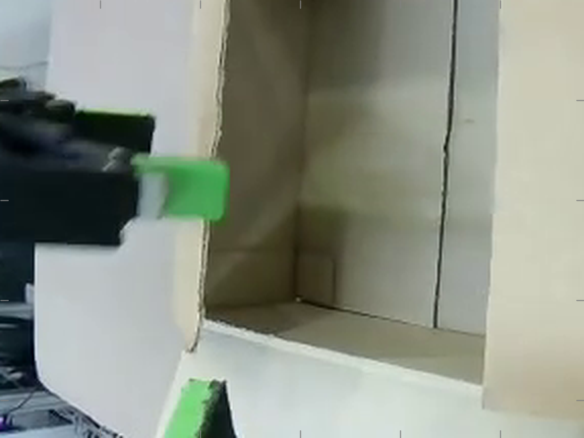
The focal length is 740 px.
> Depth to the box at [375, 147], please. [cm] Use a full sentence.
Seen from the camera, the box at [375, 147] lies at a depth of 46.3 cm.
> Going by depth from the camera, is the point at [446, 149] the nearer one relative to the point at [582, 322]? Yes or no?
No.
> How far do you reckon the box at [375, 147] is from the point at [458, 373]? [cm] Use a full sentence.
In the real scene, the box at [375, 147] and the point at [458, 373] are separated by 18.6 cm, point to point.
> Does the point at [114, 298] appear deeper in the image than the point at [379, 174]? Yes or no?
Yes.
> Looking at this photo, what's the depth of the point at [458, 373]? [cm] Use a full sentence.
Relative to the camera, the point at [458, 373] sits at a depth of 31.9 cm.
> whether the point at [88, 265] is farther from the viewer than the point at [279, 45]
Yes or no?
Yes.
